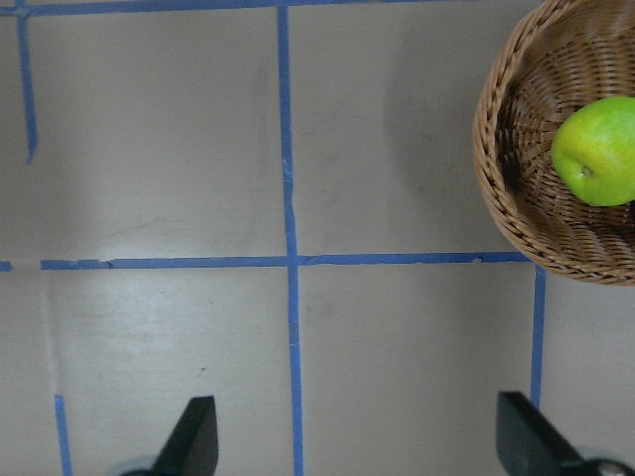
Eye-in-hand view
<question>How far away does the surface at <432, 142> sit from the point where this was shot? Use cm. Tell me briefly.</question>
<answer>42.4 cm from the camera.</answer>
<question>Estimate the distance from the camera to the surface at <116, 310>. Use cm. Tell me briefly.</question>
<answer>The camera is 45.5 cm from the surface at <116, 310>.</answer>
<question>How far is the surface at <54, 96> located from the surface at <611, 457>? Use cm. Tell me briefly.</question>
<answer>About 65.3 cm, straight-line.</answer>
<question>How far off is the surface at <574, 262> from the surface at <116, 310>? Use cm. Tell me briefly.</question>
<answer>roughly 42.0 cm</answer>
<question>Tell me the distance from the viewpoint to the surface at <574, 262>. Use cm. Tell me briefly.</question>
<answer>The camera is 36.8 cm from the surface at <574, 262>.</answer>
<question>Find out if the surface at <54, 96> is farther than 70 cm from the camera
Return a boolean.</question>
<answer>False</answer>
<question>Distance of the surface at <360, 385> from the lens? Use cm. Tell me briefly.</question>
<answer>The camera is 45.9 cm from the surface at <360, 385>.</answer>
